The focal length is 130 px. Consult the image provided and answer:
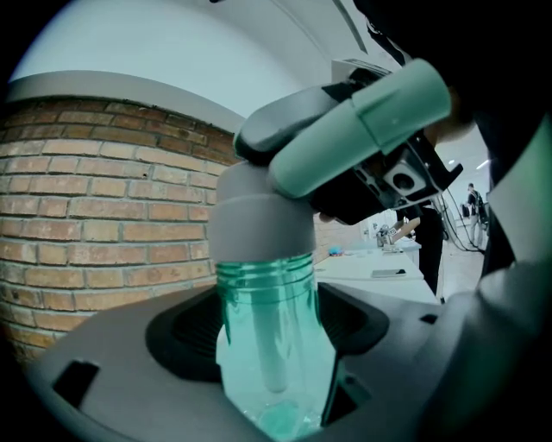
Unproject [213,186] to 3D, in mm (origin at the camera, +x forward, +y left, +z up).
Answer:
(437, 218, 125)

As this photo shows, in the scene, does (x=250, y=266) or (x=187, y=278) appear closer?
(x=250, y=266)

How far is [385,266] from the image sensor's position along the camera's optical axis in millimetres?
559

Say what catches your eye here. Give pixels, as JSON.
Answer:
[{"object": "clear green spray bottle", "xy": [272, 337]}, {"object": "grey collar", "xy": [259, 216]}]

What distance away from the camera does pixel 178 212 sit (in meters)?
0.34

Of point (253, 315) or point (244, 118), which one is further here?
point (244, 118)

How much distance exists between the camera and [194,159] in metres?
0.39

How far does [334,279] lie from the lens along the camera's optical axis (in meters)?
0.56

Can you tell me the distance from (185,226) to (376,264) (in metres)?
0.95

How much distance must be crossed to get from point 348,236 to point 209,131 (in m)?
1.90

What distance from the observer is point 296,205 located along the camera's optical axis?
70mm

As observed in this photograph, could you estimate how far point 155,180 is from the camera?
29.6 cm

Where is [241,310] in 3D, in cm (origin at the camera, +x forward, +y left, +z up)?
(6.4, 1.8, -5.0)

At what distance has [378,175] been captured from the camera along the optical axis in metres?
0.09

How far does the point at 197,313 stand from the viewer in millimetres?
55

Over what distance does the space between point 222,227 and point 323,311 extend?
0.279 feet

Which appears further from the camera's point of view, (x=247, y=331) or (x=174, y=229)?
(x=174, y=229)

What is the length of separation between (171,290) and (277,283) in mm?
397
